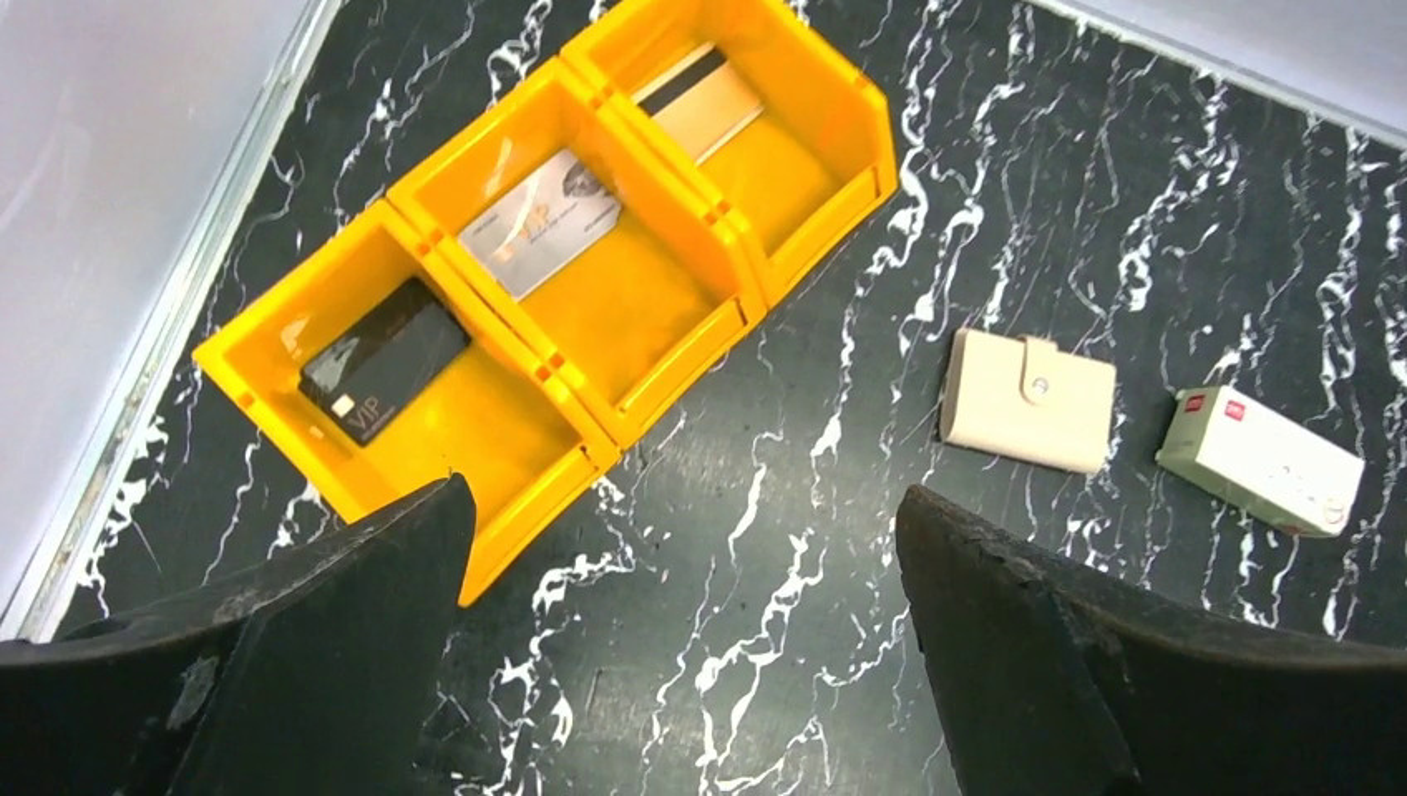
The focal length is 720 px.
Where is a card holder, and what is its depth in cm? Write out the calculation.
Position in the image: (1027, 405)
Opposite edges: (947, 382), (1111, 416)
Span in the image = √((1111 - 947)² + (416 - 382)²) = 167 px
Real span ≈ 11.0 cm
Distance from the camera = focal length · real span / span in the image = 720 · 11.0 / 167 = 47.4 cm
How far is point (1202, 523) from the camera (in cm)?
47.9
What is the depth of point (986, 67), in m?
0.51
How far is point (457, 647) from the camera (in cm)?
41.2
